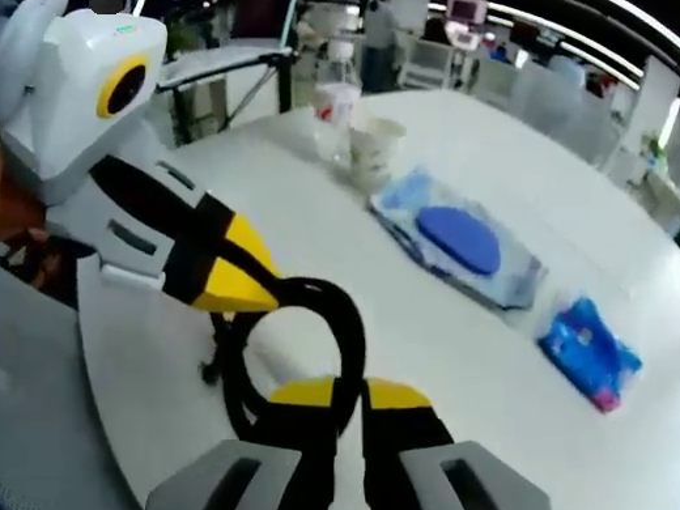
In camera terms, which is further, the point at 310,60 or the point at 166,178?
the point at 310,60

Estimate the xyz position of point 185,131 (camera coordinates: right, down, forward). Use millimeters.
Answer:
(-891, -707, 1295)

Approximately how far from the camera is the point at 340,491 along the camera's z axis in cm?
13.6

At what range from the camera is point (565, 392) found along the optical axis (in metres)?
0.17

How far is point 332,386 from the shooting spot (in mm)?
95

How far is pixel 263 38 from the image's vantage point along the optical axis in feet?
1.47

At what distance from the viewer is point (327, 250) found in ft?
0.92

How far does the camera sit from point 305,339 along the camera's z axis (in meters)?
0.21

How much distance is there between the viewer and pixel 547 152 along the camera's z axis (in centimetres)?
56.4

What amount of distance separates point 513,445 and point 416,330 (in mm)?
137

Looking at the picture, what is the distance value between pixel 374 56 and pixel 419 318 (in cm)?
357.4

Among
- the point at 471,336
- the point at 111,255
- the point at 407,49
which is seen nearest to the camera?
the point at 111,255

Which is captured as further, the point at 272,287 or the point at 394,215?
the point at 394,215

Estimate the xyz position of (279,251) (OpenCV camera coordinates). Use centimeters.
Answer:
(-6.1, -0.3, 27.6)

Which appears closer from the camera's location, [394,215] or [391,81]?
[394,215]

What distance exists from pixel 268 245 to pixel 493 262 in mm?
239

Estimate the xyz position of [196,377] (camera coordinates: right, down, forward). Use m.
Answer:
(-0.114, 0.097, 0.183)

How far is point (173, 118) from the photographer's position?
4.318 ft

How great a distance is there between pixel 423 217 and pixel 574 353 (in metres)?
0.23

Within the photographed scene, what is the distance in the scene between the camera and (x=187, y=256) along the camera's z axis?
0.12 metres

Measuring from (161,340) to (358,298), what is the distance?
184 mm

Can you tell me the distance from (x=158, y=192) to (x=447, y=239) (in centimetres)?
26.7

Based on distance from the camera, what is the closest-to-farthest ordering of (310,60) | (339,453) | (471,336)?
(339,453), (471,336), (310,60)
